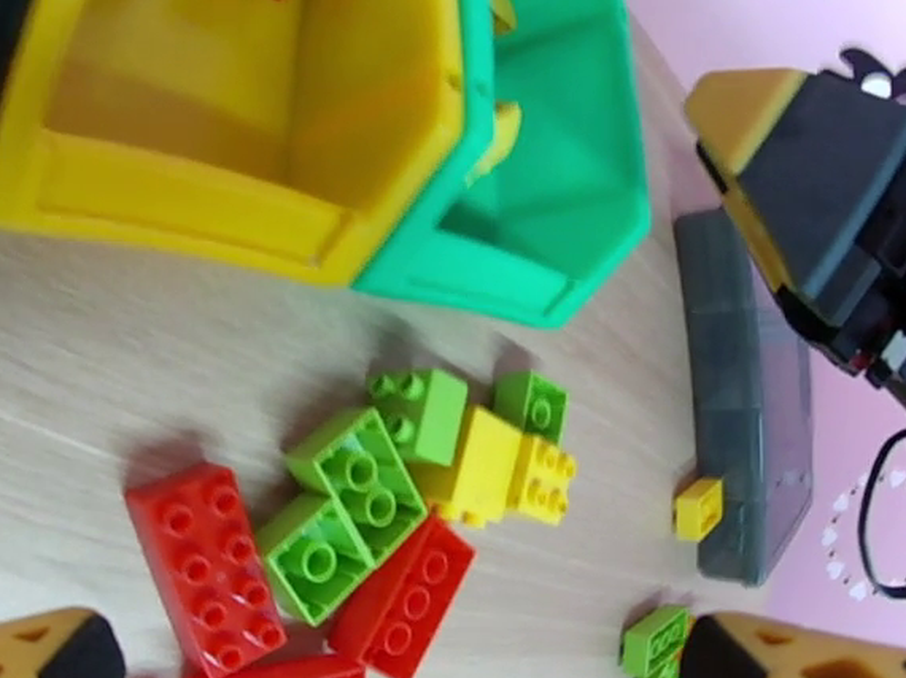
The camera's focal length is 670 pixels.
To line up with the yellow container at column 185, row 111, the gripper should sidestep left.
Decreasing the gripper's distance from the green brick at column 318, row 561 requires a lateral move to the left.
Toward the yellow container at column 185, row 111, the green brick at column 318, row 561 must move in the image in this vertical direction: up.
